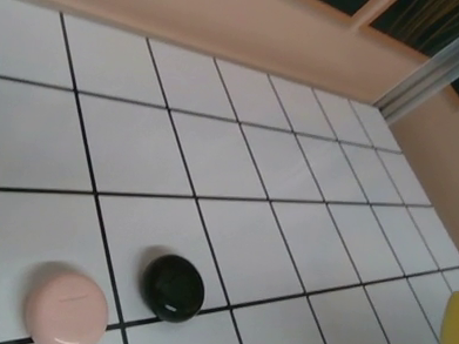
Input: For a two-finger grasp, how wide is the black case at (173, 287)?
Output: roughly 4.6 cm
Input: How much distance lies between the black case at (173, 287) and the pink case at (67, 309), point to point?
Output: roughly 8.0 cm
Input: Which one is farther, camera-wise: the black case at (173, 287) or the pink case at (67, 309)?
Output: The black case sits farther back.
